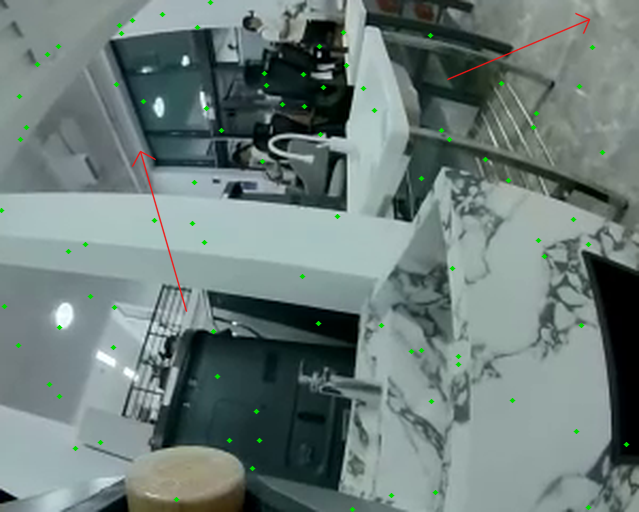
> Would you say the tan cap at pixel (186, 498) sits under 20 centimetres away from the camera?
yes
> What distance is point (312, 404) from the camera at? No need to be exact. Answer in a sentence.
It's roughly 98 centimetres from the lens.
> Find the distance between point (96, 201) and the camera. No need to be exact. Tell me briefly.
Roughly 93 centimetres from the viewpoint.
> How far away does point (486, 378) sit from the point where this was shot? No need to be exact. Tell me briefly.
Maybe 32 centimetres.
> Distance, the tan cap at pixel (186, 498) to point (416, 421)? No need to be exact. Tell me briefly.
65 centimetres
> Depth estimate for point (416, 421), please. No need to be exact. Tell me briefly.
Somewhere near 62 centimetres.
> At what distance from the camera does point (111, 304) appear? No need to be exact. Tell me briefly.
Roughly 463 centimetres.
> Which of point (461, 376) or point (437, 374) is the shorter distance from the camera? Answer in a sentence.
Point (461, 376) is closest.
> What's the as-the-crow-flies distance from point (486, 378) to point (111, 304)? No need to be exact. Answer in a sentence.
It comes to 565 centimetres.
